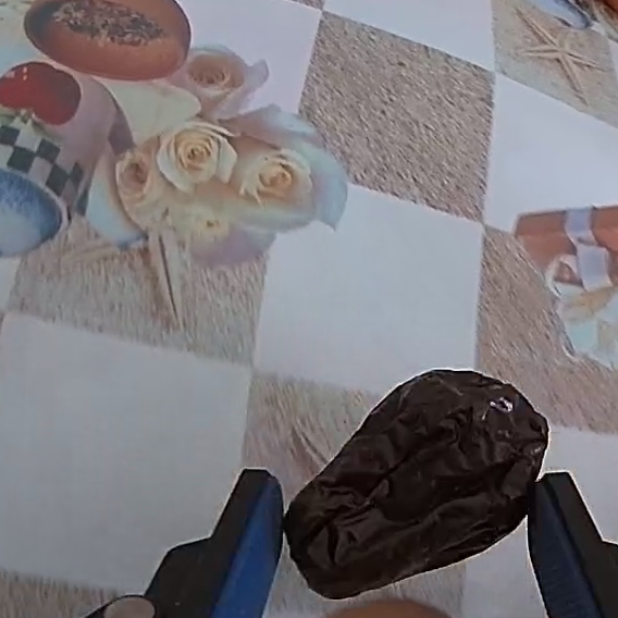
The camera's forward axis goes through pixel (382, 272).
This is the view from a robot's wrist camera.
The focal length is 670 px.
Hey, could you tell me where the dark wrinkled date sits relative to the gripper camera? Give me x, y, z in cm, with the axes defined as x right, y down, z forward. 0.4, 3.4, 11.7
